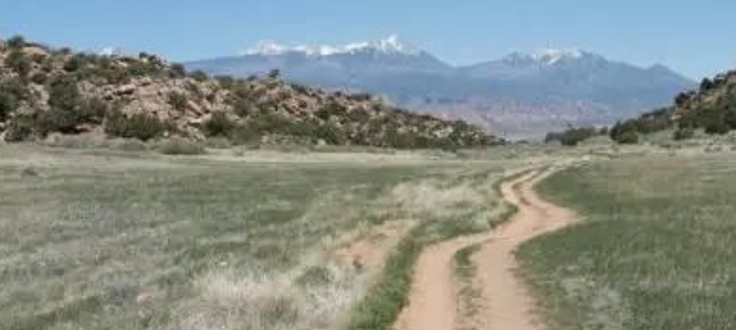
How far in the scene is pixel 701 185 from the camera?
3852 cm

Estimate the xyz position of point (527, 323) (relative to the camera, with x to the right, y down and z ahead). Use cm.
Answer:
(270, 268, 1496)

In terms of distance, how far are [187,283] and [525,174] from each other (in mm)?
44945

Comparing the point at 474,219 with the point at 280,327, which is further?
the point at 474,219

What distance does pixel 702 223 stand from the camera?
80.2 ft

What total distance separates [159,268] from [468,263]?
7.78 m

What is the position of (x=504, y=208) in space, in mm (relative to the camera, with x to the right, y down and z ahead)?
(5458, 1729, 35161)

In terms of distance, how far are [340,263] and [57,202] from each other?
2235 cm

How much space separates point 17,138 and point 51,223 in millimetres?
49947

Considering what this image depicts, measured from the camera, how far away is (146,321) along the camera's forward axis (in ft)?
52.5

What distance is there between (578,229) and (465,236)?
3593 mm

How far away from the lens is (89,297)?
18.8 meters

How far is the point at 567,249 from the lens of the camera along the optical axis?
22330 millimetres

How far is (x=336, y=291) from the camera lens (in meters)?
17.2

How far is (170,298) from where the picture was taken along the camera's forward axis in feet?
58.9

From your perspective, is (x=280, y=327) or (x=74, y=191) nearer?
(x=280, y=327)

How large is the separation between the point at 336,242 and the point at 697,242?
32.5 ft

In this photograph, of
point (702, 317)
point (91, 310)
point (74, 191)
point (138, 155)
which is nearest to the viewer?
point (702, 317)

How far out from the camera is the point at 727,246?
19821 millimetres

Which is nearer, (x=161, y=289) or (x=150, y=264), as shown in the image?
(x=161, y=289)

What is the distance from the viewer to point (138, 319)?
16.1 meters

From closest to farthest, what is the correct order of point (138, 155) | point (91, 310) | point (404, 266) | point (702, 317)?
point (702, 317)
point (91, 310)
point (404, 266)
point (138, 155)

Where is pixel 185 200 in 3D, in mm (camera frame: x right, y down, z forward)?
(-8489, 1666, 41614)
